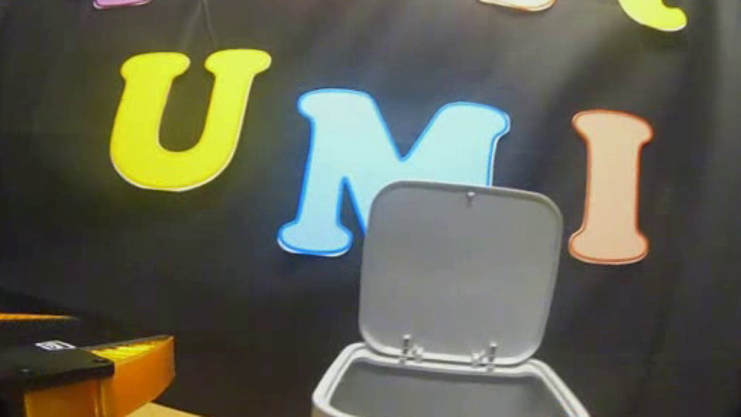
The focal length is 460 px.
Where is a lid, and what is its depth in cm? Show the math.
Pixel: (463, 242)
Edges: (362, 265), (553, 282)
Span in the image = sqrt((553 - 362)**2 + (282 - 265)**2) = 192 px
Physical span ~ 19.1 cm
Distance from the camera = focal length * physical span / span in the image = 460 * 19.1 / 192 = 45.8 cm
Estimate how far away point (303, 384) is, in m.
0.69
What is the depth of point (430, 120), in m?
0.71
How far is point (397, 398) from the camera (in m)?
0.44
